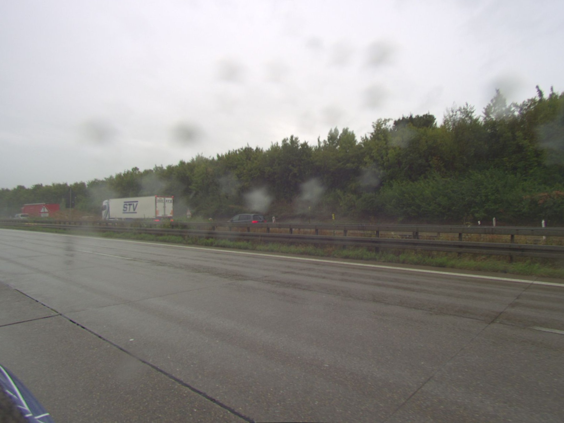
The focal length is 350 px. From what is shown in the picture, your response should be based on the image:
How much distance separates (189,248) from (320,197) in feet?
106

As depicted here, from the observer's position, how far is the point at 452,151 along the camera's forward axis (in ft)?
121

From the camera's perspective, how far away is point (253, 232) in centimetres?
1708

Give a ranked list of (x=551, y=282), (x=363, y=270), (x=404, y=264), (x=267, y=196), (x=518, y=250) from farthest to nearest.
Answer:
(x=267, y=196), (x=363, y=270), (x=404, y=264), (x=518, y=250), (x=551, y=282)

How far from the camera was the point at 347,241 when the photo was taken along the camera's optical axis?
12.3 metres

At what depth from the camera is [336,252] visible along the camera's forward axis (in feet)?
40.5

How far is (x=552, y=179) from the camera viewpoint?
30.6m

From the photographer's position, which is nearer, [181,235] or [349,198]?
[181,235]

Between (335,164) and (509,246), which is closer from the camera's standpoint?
(509,246)

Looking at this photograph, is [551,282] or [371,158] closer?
[551,282]

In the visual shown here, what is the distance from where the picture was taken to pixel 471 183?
31.9 metres

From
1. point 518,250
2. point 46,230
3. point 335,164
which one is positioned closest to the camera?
point 518,250

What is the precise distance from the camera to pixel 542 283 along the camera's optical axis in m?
8.25

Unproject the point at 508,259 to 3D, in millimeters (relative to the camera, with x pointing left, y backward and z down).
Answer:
(-6357, -9713, 1307)

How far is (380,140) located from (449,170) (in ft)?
29.6

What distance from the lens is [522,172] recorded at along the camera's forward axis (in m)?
32.3

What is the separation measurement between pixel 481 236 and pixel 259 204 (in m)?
44.5

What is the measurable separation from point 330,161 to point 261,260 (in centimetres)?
3439

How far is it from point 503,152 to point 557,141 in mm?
6269

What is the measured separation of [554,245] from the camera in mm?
8347

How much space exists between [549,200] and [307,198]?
1086 inches

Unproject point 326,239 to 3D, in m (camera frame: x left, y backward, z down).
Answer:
(-1.65, -13.06, 1.02)

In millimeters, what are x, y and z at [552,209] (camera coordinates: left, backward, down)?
(-21498, -27308, -181)
